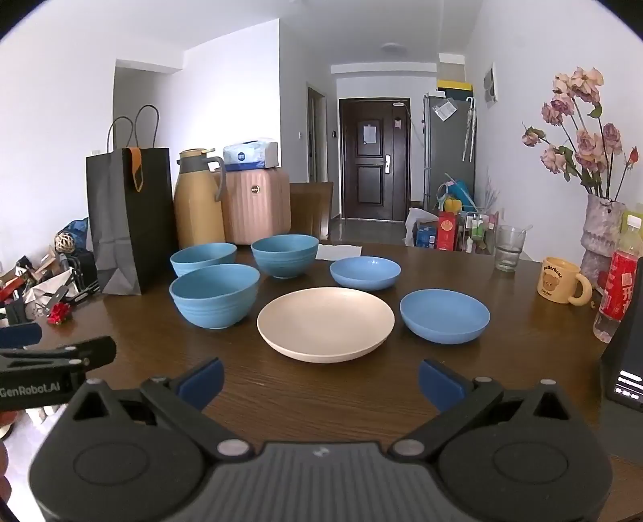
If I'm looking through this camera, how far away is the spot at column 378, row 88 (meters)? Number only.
4.12
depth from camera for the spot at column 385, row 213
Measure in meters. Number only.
4.98
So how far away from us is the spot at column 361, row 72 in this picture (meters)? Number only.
3.89
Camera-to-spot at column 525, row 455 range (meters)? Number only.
0.04
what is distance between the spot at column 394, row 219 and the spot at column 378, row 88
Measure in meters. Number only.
2.34
